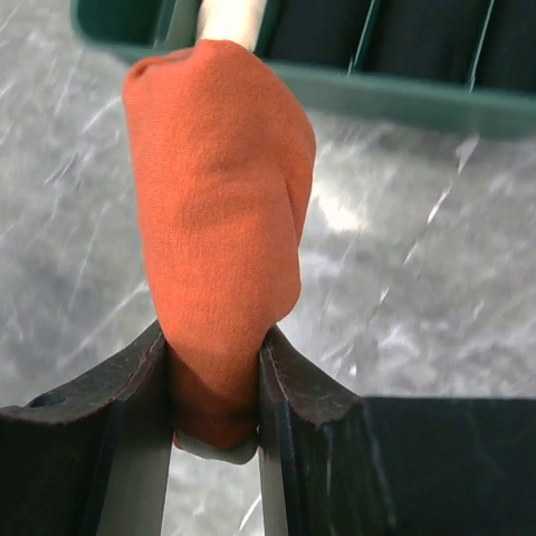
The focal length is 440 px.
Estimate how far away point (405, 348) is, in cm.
29.0
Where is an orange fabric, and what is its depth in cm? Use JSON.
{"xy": [221, 139], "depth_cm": 10.0}
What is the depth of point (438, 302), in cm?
28.4
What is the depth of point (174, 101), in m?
0.098
